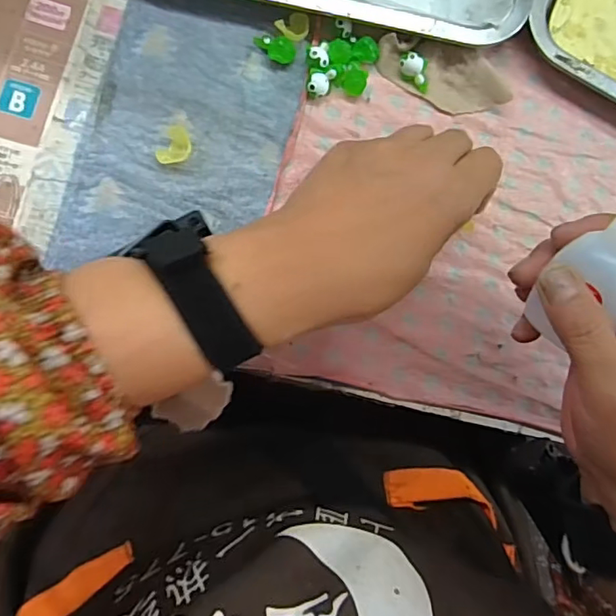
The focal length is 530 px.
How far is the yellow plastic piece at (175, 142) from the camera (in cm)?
32.2
